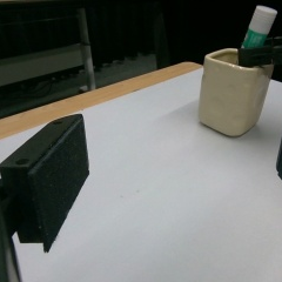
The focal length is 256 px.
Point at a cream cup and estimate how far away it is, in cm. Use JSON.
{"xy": [232, 90], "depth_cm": 34.1}
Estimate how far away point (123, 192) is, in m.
0.289
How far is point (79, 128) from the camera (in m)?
0.099
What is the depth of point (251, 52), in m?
0.320
